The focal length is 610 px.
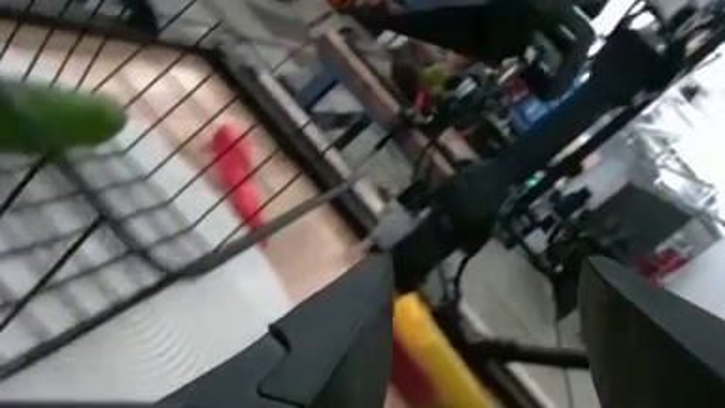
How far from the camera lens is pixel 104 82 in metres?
0.548

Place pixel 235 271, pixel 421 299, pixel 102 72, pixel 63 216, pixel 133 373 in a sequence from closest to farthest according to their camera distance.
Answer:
pixel 133 373, pixel 63 216, pixel 235 271, pixel 102 72, pixel 421 299

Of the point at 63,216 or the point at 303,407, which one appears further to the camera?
the point at 63,216

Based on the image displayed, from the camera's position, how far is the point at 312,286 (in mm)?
593

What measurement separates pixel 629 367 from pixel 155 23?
656 mm

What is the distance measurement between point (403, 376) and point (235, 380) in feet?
1.761

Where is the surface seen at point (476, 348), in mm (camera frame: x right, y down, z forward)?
(148, 186, 782)

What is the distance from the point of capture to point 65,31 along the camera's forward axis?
55.7 centimetres

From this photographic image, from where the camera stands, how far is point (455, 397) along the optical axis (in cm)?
62.7

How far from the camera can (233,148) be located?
26.01 inches

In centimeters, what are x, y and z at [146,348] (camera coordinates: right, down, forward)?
(-12.3, 8.3, 37.5)

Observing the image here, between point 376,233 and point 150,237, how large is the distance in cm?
37.4

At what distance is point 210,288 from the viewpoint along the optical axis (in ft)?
1.528

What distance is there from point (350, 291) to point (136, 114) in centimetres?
51.6

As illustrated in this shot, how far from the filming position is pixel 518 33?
15.32 inches

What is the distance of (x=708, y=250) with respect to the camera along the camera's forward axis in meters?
4.426

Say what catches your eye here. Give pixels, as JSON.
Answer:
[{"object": "basket", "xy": [38, 170]}]

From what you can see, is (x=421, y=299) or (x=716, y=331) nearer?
(x=716, y=331)
